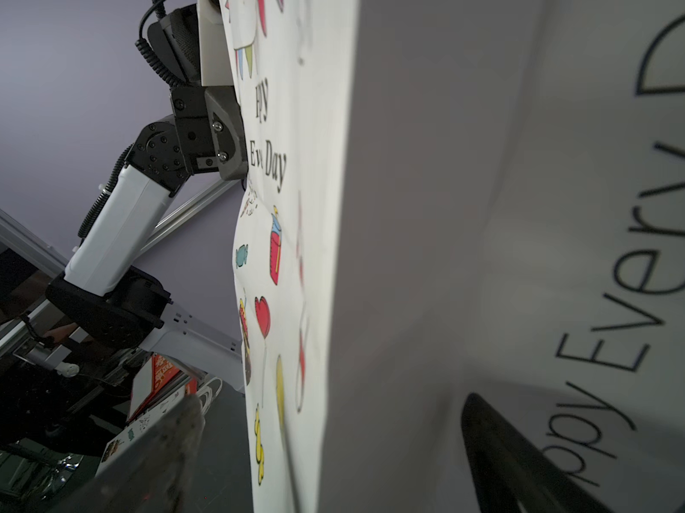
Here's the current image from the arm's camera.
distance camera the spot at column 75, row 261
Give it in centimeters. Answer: Roughly 31.9 cm
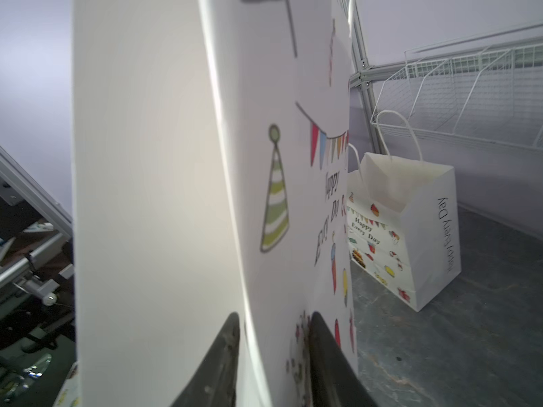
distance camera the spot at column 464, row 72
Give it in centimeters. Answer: Roughly 48.7 cm
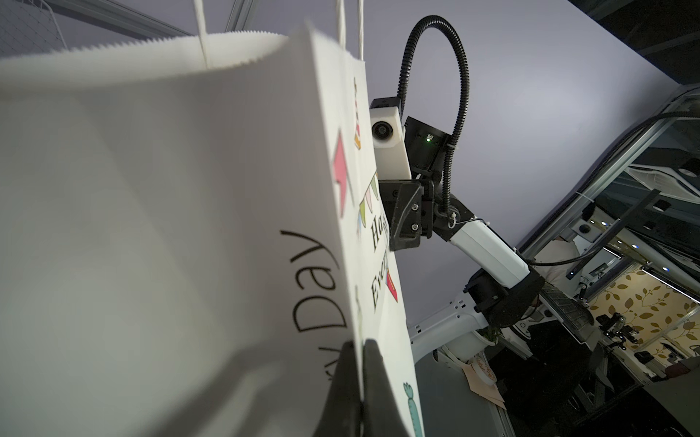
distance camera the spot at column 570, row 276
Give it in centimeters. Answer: Roughly 54.6 cm
